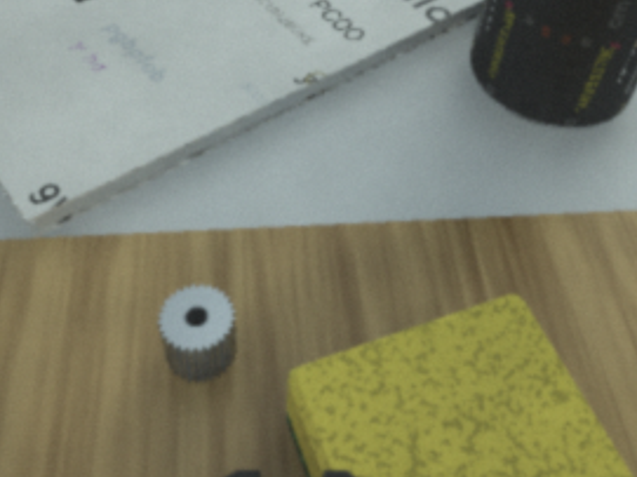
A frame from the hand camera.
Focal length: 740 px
Report the point-to-point distance between the book located at 168,17 and the gear located at 198,344. Use cm.
approx 14.6 cm
Report the point-to-point distance between the point at 621,62 and the point at 334,278. Use cm.
approx 12.3 cm
Report the point-to-point distance between the point at 457,428 and the point at 111,52. Use cm.
approx 18.2 cm
Hey, which is nearer the camera, the book located at 168,17 or the point at 457,428?
It looks like the point at 457,428 is nearer.
Give the depth of the gear located at 198,344 relative to the camera. Use cm.
The depth is 19.3 cm.
Of the point at 111,52 and the point at 334,278, which sits deeper in the scene?
The point at 111,52.
